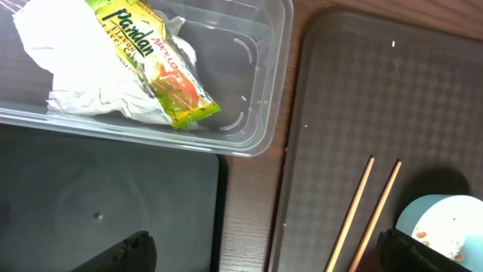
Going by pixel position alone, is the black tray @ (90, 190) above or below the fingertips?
In the photo, the black tray @ (90, 190) is above the fingertips.
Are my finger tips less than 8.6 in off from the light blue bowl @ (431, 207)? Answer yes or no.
No.
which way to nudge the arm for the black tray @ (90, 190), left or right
Looks like left.
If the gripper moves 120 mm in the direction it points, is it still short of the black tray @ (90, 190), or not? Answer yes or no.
Yes.
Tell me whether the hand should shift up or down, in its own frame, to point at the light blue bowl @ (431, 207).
Move down.
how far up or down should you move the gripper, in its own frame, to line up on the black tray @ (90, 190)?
Shift 3.7 in down.
